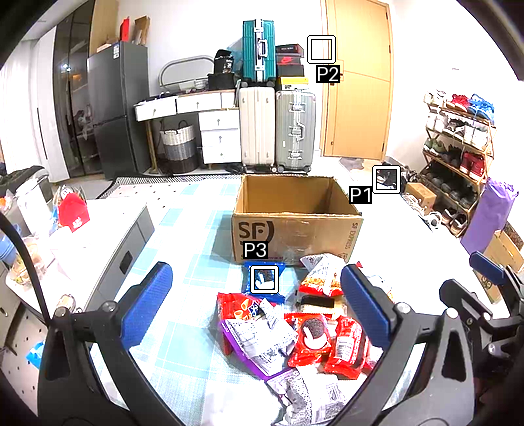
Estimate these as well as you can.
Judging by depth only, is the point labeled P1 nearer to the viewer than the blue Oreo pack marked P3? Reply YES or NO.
NO
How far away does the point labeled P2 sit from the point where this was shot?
~208cm
